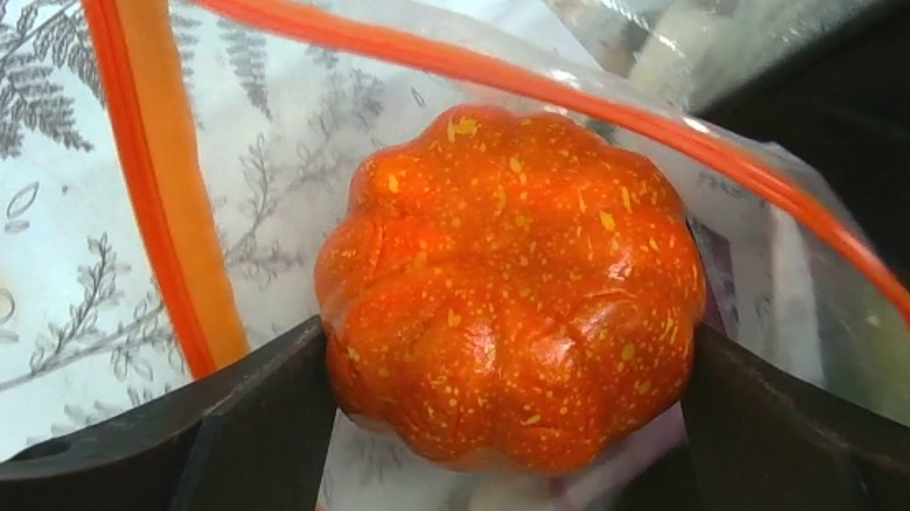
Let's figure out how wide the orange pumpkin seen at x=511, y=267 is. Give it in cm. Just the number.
7.5
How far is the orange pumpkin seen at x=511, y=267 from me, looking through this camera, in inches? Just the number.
4.7
